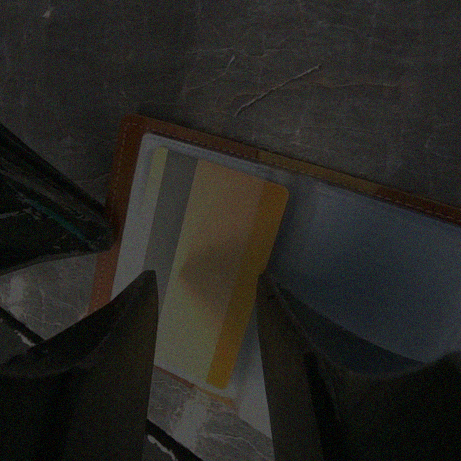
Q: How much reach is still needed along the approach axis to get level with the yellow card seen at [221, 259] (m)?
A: 0.010
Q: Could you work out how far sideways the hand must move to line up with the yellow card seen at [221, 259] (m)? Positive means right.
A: +0.005
